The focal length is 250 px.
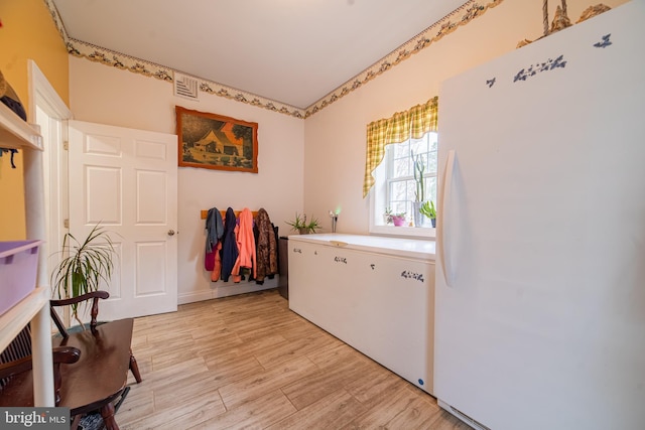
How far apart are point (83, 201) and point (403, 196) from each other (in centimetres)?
312

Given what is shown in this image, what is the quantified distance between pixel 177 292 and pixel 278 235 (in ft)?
4.63

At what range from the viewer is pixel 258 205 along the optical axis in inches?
136

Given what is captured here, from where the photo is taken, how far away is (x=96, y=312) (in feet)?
4.88

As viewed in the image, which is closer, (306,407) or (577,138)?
(577,138)

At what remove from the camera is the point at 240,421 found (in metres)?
1.30

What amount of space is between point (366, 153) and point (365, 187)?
15.4 inches

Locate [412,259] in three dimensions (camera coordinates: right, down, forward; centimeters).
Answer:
(56, 28, 153)

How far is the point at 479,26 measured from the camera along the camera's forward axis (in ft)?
6.00

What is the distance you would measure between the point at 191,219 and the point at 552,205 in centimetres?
321

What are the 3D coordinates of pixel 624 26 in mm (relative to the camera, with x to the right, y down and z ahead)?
(1014, -633, 824)

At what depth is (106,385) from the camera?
3.33 ft

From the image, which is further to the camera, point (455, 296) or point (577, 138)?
point (455, 296)

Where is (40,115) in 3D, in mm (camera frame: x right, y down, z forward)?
(-2522, -893, 2195)

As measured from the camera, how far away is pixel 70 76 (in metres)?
2.33

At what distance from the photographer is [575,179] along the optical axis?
917 millimetres

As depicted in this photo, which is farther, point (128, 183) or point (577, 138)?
point (128, 183)

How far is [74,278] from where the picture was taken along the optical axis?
1793 mm

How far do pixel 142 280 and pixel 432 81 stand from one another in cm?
341

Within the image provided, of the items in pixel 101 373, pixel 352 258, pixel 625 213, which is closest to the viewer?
pixel 625 213

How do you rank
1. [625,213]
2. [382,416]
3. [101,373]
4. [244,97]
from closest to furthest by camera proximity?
[625,213]
[101,373]
[382,416]
[244,97]

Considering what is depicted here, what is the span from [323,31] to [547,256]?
2.35m

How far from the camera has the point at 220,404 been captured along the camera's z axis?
1420 mm
